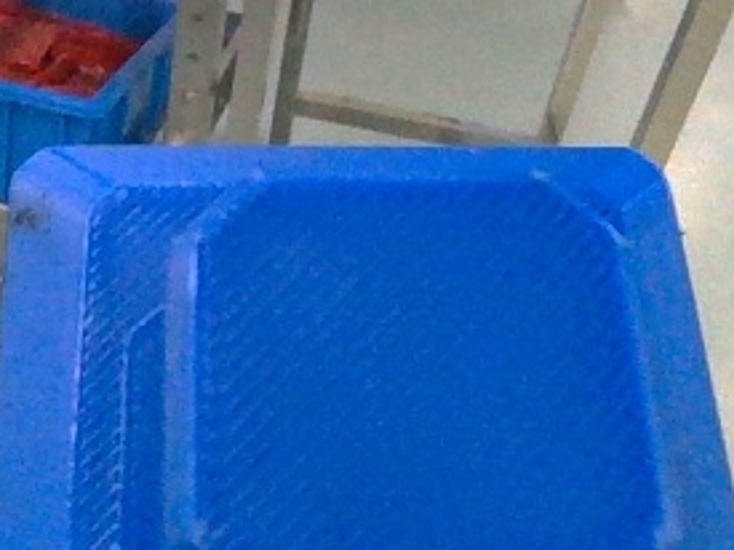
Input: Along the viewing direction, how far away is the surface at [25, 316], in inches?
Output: About 2.6 inches
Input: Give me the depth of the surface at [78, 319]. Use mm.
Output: About 65 millimetres
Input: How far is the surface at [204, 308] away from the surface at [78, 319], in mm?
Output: About 8 millimetres
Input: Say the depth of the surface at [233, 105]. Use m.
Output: About 1.304 metres
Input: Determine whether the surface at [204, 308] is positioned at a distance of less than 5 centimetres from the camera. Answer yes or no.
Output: No
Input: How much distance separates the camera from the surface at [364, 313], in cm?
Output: About 6.6 centimetres
